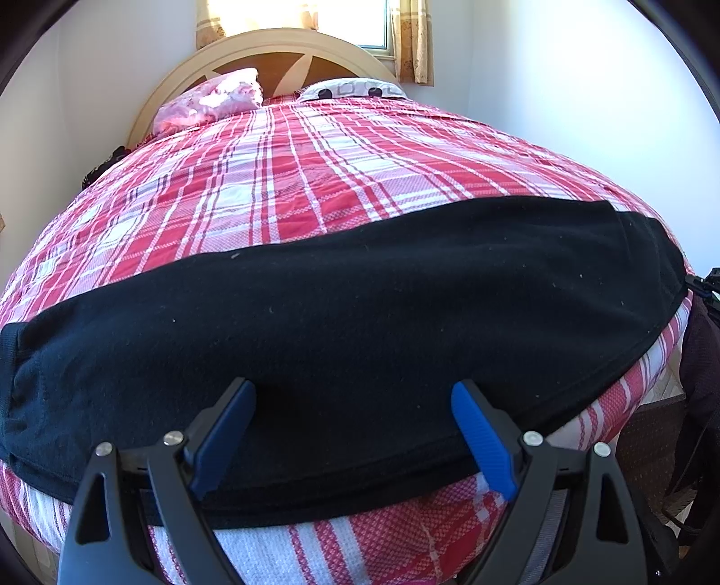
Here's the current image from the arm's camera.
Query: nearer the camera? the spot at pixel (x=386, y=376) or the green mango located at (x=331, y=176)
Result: I can't answer that: there isn't a green mango in the photo.
